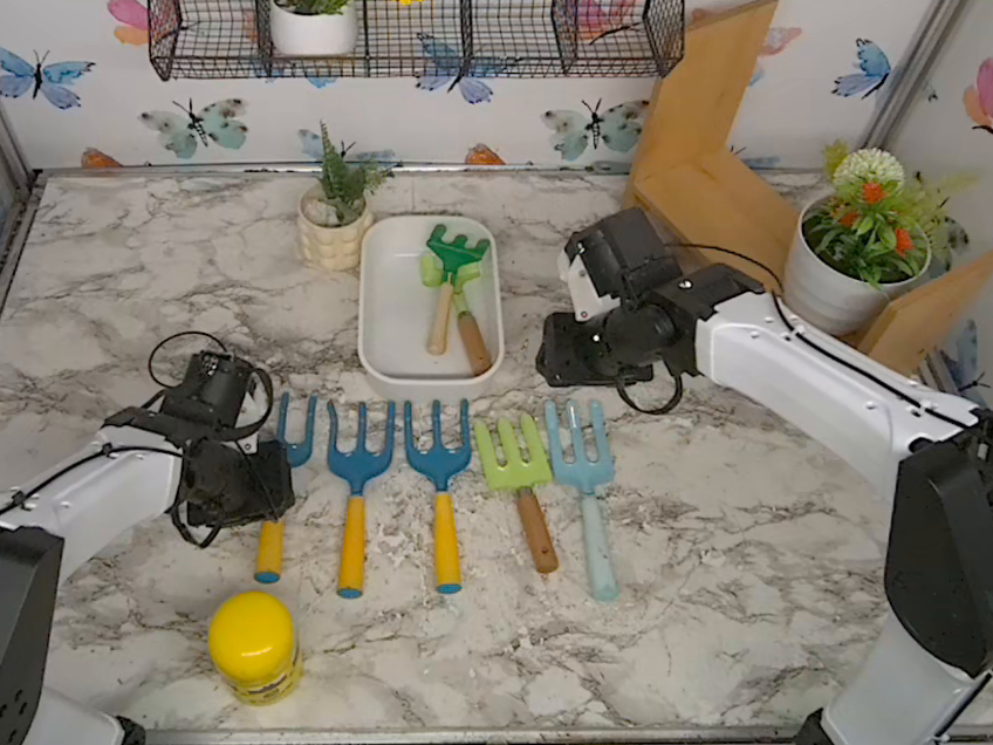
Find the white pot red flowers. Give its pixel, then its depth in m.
(874, 227), 0.837 m
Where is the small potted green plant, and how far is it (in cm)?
(334, 214), 112.2 cm
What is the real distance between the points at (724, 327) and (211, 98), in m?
0.793
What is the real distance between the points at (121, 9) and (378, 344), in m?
0.511
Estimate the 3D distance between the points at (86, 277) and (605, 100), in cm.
71.9
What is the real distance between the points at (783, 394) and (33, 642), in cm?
47.3
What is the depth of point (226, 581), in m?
0.882
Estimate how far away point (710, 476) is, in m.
0.954
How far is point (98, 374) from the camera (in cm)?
103.6
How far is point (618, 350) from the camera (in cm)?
75.6
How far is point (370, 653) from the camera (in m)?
0.838
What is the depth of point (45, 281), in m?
1.131
